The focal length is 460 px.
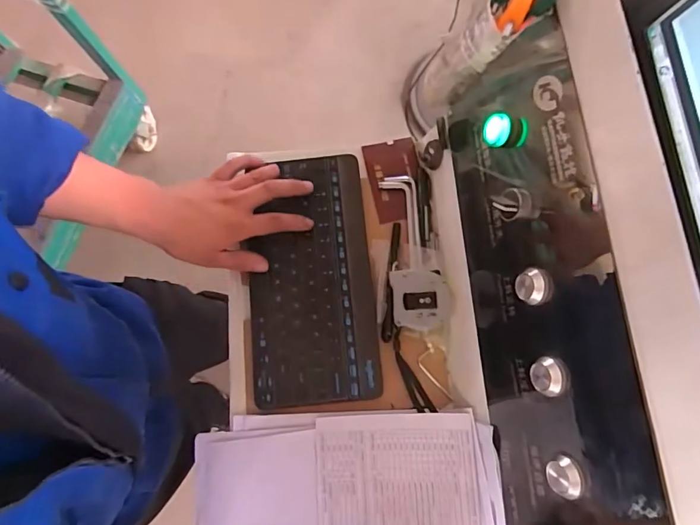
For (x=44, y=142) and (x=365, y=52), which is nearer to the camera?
(x=44, y=142)

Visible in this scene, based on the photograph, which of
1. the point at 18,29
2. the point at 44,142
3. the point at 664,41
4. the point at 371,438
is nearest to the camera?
the point at 664,41

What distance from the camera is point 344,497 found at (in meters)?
0.465

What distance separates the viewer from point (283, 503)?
466mm

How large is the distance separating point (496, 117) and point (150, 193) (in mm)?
342

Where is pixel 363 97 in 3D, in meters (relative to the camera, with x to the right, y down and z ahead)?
(0.054, -0.668, 1.839)

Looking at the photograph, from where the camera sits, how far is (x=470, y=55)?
17.79 inches

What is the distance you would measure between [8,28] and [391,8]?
3.964 feet

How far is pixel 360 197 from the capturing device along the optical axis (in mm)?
557

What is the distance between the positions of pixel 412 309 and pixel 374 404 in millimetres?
113

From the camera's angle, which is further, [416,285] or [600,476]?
[416,285]

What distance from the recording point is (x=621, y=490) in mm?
300

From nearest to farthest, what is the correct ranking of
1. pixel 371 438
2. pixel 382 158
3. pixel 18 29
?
pixel 371 438
pixel 382 158
pixel 18 29

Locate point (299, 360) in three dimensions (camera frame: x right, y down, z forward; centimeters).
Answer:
(-5.5, 10.6, 49.0)

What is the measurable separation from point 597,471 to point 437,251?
0.880 ft

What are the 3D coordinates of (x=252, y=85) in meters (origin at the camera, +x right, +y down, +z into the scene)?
(-0.419, -0.765, 1.963)

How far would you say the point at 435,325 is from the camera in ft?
1.562

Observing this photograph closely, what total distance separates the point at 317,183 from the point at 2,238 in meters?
0.307

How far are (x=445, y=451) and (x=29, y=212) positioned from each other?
460 millimetres

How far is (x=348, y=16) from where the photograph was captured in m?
1.713

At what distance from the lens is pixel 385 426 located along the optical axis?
18.80 inches

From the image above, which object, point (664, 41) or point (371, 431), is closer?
point (664, 41)

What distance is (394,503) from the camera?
464mm
